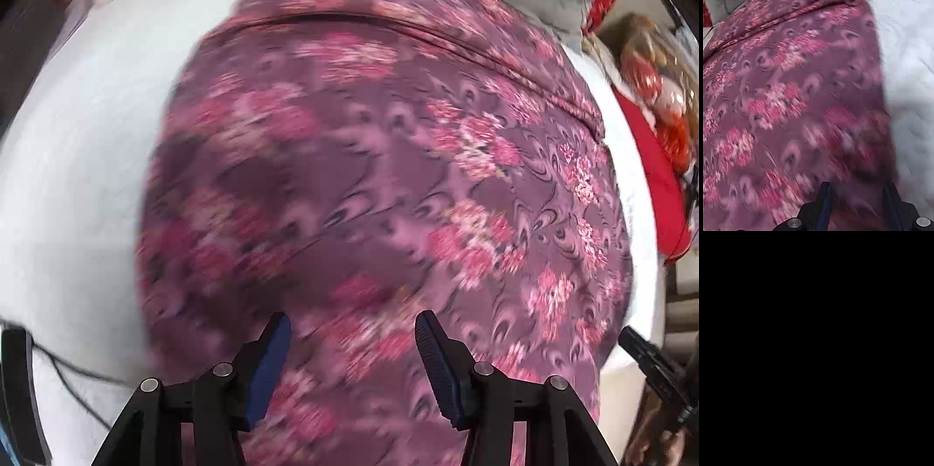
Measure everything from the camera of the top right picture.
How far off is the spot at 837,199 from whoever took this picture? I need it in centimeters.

Depth: 12.4 centimeters.

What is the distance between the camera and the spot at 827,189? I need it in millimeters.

Roughly 107 millimeters from the viewpoint.

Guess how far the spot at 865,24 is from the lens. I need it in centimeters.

Looks like 18.2 centimeters.

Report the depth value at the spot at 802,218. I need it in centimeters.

It's roughly 8.0 centimeters from the lens.

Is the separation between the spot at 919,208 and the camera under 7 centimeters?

no

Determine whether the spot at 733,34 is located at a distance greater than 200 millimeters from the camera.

yes

